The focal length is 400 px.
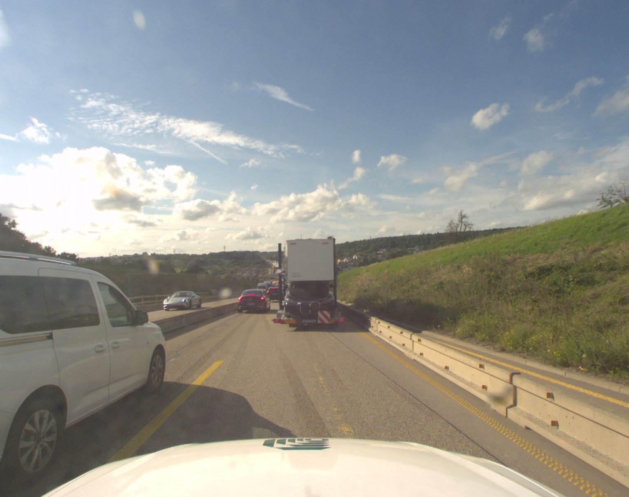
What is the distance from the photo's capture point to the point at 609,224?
22664 mm

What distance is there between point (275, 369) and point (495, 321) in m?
6.13

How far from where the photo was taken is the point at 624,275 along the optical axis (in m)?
14.4

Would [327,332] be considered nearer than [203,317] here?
Yes

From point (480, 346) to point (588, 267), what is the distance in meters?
9.24

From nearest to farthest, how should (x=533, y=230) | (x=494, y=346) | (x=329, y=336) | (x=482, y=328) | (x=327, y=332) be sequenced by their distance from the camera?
1. (x=494, y=346)
2. (x=482, y=328)
3. (x=329, y=336)
4. (x=327, y=332)
5. (x=533, y=230)

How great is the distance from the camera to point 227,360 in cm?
831

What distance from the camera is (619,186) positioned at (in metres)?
51.8

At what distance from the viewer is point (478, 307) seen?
1327 centimetres

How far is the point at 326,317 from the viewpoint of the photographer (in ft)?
45.1

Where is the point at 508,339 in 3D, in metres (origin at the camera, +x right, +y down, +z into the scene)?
(4.20, 1.98, 8.91)

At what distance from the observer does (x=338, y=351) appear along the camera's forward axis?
9.30 meters

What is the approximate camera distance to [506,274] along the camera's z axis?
23.1 metres

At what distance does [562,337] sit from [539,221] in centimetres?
2856

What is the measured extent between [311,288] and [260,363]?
717cm

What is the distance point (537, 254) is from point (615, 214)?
171 inches

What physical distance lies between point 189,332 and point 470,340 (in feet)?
29.5

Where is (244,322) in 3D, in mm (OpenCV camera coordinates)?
(-3182, 3292, 17689)

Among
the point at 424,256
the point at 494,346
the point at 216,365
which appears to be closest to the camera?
the point at 216,365

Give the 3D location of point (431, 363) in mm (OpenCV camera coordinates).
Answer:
(2083, 2065, 7217)

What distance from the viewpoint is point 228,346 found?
402 inches

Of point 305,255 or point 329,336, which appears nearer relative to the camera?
point 329,336
